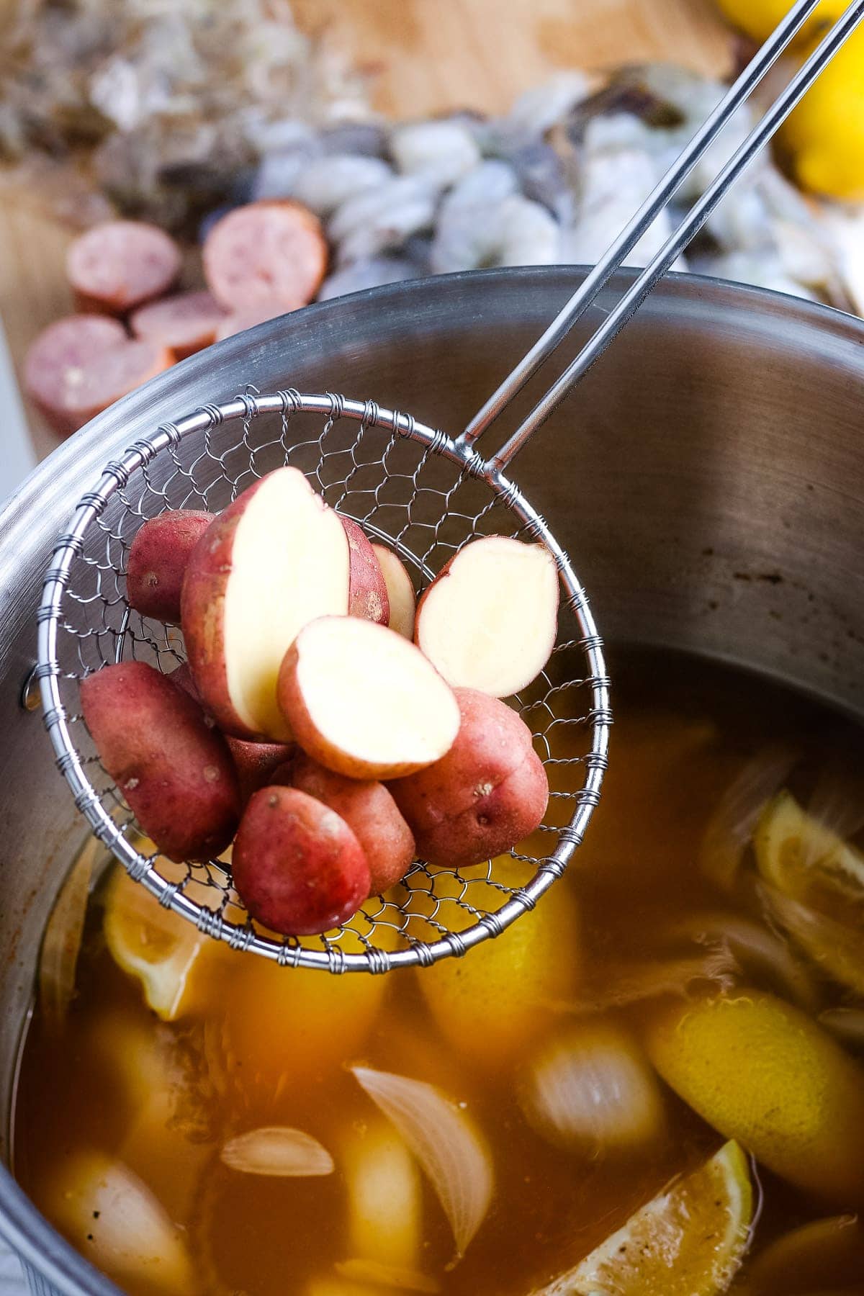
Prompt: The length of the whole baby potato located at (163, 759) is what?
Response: 47 mm

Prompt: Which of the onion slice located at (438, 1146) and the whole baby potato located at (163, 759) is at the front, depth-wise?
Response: the whole baby potato

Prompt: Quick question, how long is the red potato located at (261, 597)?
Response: 58 mm

